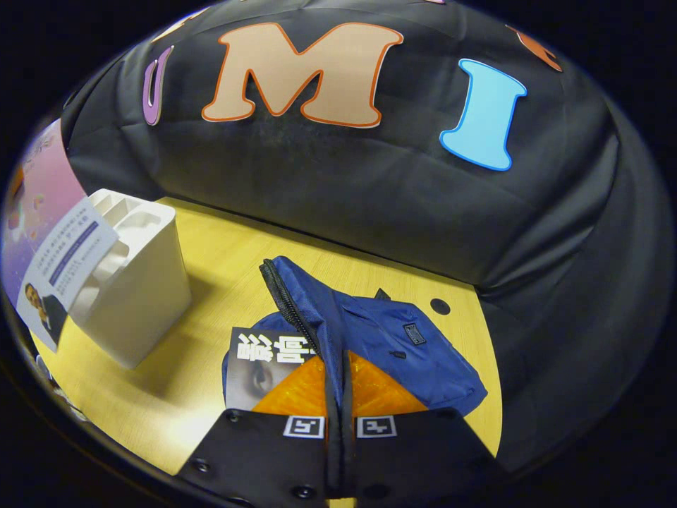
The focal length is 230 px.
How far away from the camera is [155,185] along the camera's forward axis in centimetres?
51.5

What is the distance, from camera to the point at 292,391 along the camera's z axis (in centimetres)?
9.3

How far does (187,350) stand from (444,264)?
59.4cm

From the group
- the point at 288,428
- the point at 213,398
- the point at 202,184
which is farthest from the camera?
the point at 202,184

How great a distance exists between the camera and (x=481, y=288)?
0.563 m

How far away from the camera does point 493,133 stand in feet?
0.993

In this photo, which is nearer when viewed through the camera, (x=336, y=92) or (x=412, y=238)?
(x=336, y=92)

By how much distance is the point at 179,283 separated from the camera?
11.85 inches

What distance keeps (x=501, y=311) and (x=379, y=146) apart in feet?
2.136

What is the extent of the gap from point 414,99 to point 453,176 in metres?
0.193

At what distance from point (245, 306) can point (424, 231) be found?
0.417m

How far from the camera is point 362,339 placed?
341 mm

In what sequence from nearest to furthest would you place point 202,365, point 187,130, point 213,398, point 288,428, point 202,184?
point 288,428, point 213,398, point 202,365, point 187,130, point 202,184

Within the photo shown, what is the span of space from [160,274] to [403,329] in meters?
0.423

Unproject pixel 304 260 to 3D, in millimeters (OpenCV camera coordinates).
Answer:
(-80, 18, 524)

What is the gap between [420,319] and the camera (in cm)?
42.1

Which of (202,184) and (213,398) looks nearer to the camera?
(213,398)

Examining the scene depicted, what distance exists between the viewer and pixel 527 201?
0.360 metres

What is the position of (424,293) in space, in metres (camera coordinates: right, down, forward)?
(0.211, 0.109, 0.520)

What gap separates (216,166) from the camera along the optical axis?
0.460m

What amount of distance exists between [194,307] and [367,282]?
36.9 centimetres

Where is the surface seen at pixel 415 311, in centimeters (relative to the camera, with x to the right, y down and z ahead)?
(16.3, 13.6, 44.0)

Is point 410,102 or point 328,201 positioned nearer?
point 410,102
